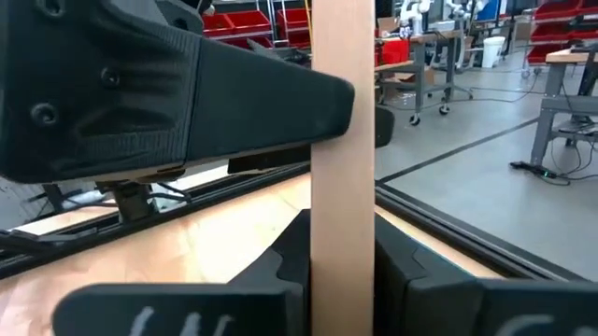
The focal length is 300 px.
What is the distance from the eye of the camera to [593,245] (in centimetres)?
149.8

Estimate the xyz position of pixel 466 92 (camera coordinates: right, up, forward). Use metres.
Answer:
(2.374, 1.086, 4.265)

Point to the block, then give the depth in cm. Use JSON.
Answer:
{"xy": [343, 140], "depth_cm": 6.9}

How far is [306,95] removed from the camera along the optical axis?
63mm

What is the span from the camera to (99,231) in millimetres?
500

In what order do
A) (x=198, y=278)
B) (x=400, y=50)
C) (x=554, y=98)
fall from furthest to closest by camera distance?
(x=400, y=50)
(x=554, y=98)
(x=198, y=278)

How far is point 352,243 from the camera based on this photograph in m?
0.068

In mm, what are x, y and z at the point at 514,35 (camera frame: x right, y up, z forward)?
(3601, 2238, 5010)

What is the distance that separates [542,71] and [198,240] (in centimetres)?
578.9

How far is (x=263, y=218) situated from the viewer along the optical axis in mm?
516

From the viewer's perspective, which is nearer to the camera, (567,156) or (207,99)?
(207,99)

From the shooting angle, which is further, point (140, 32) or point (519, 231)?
point (519, 231)

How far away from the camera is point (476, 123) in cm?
329.2

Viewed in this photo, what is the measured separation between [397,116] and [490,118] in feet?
3.349

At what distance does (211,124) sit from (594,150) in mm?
3289

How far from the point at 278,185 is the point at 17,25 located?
22.29 inches

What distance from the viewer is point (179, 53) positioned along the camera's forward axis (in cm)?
6.6

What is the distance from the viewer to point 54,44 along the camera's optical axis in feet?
0.213
